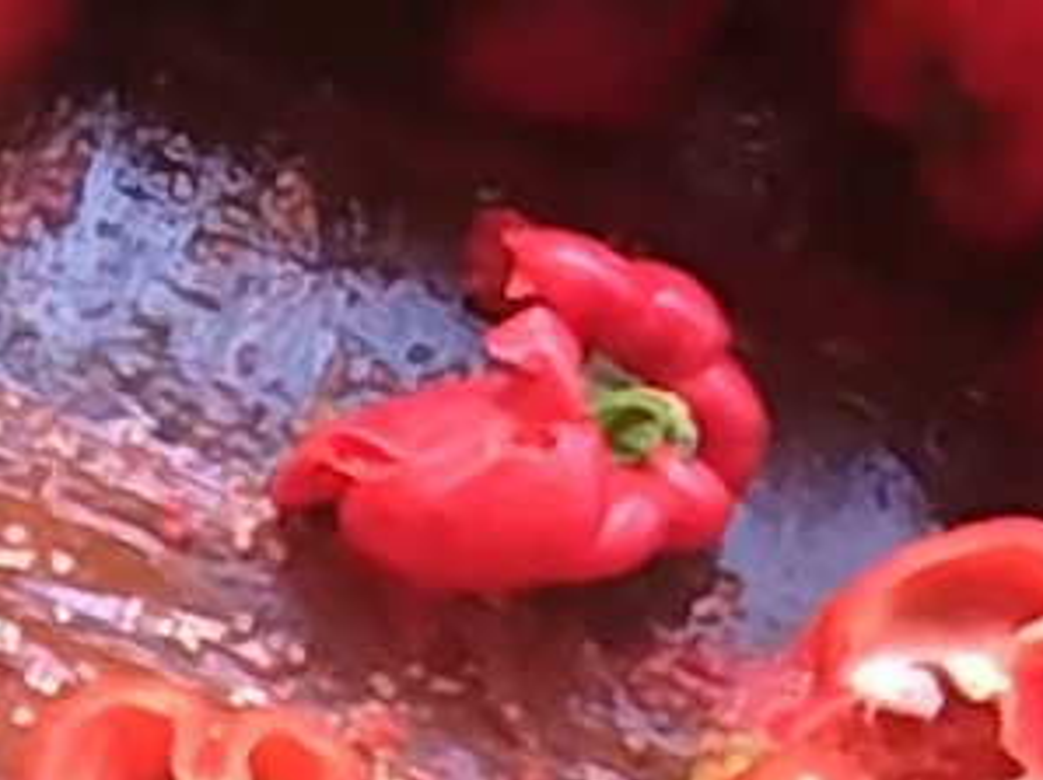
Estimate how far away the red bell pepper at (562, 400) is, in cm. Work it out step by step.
Opposite edges: (466, 252), (770, 436)
Actual size ≈ 9.5 cm
Apparent size = √((770 - 466)² + (436 - 252)²) = 355 px
Focal length ≈ 2230 px
Depth = focal length · actual size / apparent size = 2230 · 9.5 / 355 = 59.7 cm
